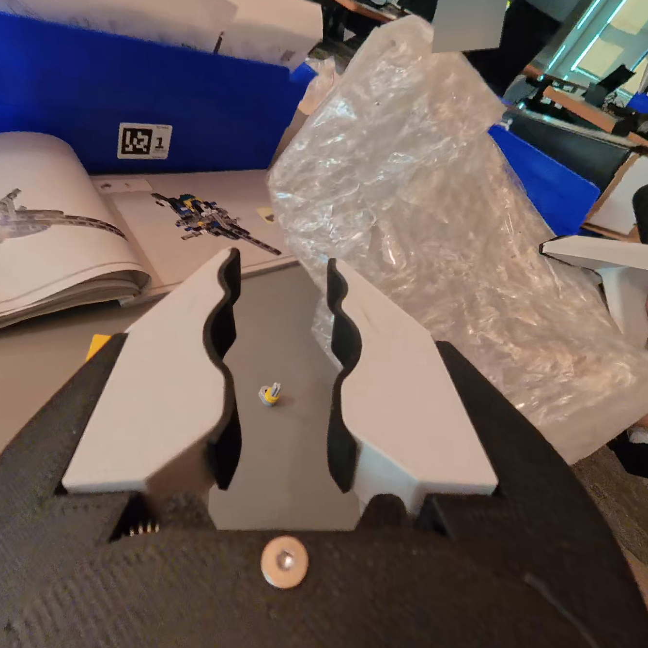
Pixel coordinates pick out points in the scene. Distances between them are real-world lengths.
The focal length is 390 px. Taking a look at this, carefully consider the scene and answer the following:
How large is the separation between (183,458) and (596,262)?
224 mm

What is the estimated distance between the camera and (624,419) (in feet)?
0.531

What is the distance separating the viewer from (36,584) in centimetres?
5.1

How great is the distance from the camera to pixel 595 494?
1336 millimetres

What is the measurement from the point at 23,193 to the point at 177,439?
0.216 metres

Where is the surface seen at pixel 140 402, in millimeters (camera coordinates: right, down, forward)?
(-37, 15, 75)

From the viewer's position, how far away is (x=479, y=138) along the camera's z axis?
0.562 feet

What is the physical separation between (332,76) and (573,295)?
1.797 ft

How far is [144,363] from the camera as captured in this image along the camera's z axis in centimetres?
8.4

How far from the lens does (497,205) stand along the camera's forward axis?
192 millimetres

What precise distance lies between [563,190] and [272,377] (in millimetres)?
404

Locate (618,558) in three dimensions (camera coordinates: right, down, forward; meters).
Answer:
(0.041, 0.032, 0.061)

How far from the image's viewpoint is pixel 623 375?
164 mm

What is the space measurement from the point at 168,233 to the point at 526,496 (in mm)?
264

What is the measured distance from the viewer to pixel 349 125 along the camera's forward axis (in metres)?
0.155

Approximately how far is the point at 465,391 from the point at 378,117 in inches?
4.63

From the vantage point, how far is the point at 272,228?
0.322m

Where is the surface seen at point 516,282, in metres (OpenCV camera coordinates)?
(0.089, -0.021, 0.191)
